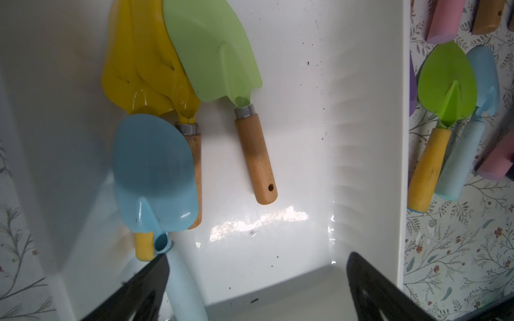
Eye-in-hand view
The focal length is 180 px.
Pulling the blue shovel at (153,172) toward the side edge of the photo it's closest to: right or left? left
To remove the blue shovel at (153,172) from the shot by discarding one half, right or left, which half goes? left
